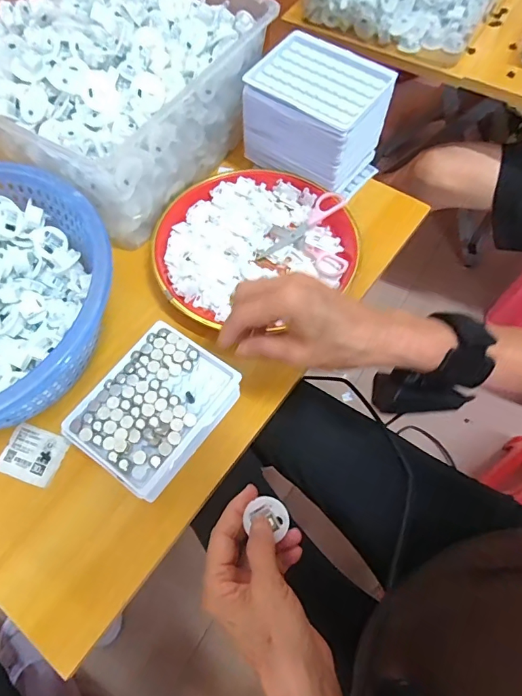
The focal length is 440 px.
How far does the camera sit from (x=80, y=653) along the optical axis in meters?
0.313

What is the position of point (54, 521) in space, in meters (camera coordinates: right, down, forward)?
(-0.181, 0.152, 0.360)

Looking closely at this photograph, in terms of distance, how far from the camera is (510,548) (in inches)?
15.06

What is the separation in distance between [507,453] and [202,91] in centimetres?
82.7

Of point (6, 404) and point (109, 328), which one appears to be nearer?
point (6, 404)

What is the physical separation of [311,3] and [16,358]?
668mm

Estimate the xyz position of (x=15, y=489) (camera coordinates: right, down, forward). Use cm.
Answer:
(-22.2, 12.8, 37.0)

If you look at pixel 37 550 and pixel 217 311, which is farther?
pixel 217 311

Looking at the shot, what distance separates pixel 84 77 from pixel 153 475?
1.238 feet

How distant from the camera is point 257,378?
421mm

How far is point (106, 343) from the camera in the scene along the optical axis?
45.9cm

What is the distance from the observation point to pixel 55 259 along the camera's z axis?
43.5 cm

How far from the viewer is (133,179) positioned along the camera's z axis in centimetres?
42.0

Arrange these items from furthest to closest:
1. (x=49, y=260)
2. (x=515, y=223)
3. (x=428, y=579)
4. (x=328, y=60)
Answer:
(x=515, y=223) > (x=328, y=60) > (x=49, y=260) > (x=428, y=579)

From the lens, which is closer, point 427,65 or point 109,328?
point 109,328

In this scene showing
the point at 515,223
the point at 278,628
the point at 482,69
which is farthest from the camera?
the point at 515,223

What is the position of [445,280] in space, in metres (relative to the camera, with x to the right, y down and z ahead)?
(0.456, -0.167, 1.162)

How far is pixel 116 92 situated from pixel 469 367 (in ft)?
1.307

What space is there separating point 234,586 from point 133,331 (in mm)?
281

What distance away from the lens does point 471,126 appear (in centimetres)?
86.9

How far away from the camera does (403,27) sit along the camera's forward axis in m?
0.672

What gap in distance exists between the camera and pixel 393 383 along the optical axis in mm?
357
